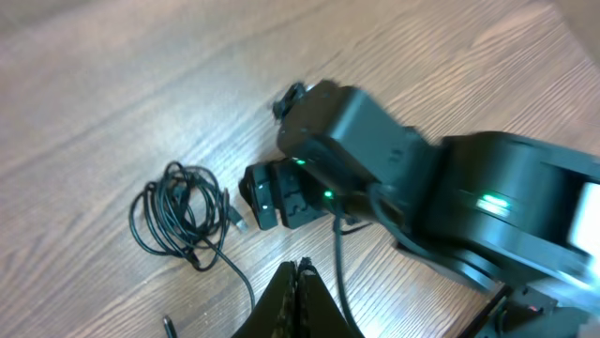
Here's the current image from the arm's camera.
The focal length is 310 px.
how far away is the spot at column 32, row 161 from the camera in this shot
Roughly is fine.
0.38 metres

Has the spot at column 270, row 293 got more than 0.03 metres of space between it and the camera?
yes

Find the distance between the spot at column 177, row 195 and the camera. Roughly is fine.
0.40 metres

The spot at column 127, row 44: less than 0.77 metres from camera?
yes

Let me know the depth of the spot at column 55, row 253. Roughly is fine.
0.37 metres

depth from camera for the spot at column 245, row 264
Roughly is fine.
0.43 metres

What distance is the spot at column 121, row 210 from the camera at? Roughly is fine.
0.40 metres

